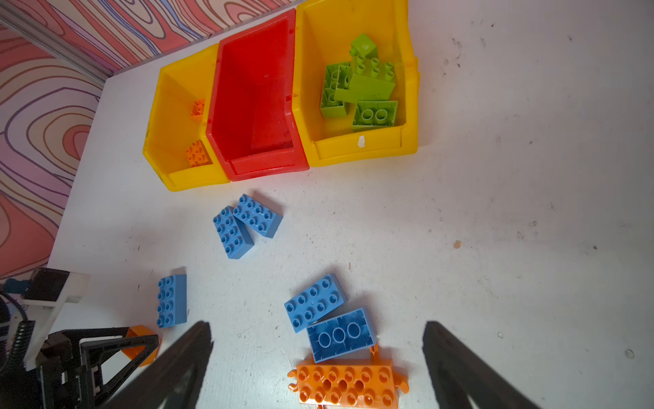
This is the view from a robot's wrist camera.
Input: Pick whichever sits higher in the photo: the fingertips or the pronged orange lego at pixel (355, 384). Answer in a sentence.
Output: In the photo, the fingertips appear higher than the pronged orange lego at pixel (355, 384).
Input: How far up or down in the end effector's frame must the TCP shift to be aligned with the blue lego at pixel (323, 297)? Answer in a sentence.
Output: The up/down offset of the blue lego at pixel (323, 297) from the tool axis, in gripper coordinates, is 4.1 in down.
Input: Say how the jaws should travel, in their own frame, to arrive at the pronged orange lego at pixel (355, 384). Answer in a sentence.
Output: Go 1.4 in to the right, 5.9 in down and 2.4 in forward.
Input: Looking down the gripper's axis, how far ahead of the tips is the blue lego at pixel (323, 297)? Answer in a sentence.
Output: The blue lego at pixel (323, 297) is 4.6 in ahead.
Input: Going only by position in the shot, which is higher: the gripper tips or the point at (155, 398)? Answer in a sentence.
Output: The gripper tips are higher in the shot.
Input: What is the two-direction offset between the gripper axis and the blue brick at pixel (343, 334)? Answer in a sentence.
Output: To line the gripper up with the blue brick at pixel (343, 334) in its own frame, it should move 1.0 in to the right and 4.8 in down.
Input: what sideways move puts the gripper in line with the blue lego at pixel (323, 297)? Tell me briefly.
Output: 0.2 in to the right.
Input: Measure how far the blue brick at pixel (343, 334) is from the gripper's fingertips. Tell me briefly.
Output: 6.0 in away.
